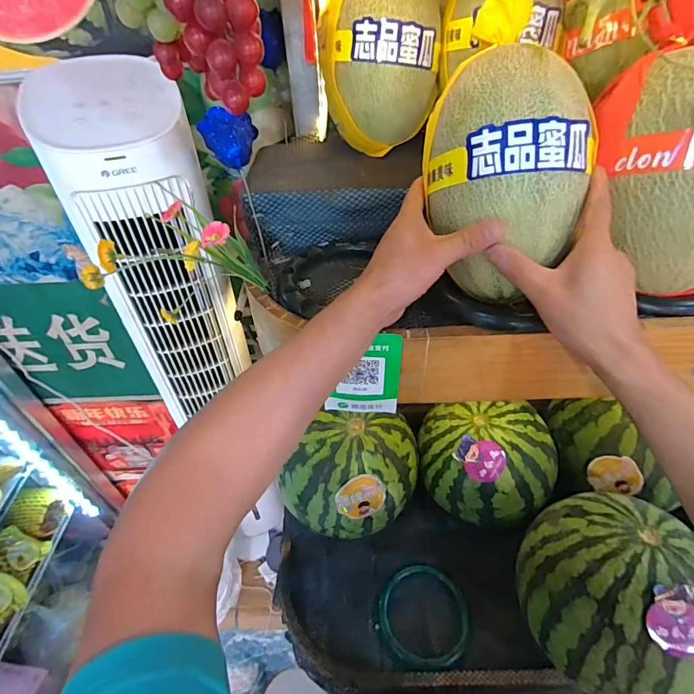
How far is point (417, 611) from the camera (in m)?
0.628
